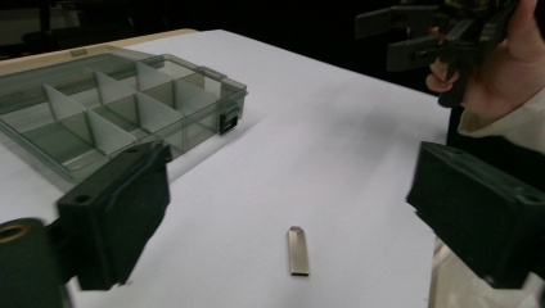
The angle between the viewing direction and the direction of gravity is 53°.
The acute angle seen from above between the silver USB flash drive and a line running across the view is 90°.
